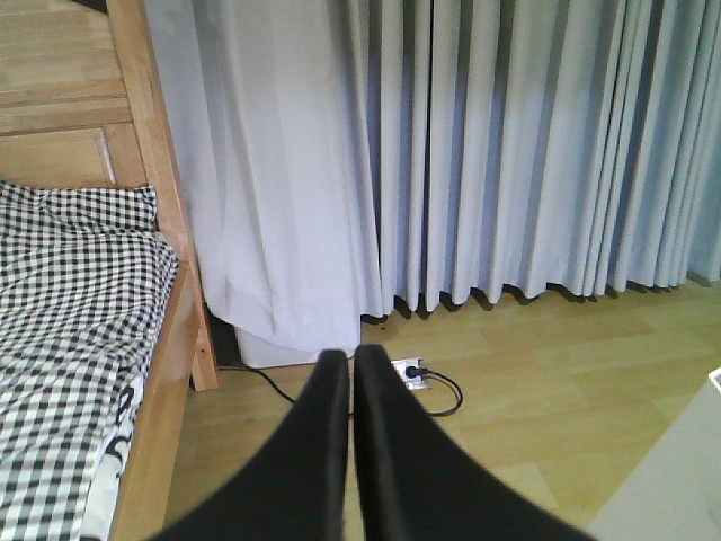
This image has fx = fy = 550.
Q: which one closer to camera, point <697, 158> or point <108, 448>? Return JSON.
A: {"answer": "point <108, 448>"}
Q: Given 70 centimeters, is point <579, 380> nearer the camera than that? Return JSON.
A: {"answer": false}
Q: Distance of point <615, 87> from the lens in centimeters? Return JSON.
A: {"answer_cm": 150.1}
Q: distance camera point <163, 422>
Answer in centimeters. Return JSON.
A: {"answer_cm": 104.5}
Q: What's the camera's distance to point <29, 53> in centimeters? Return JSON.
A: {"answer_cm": 109.4}
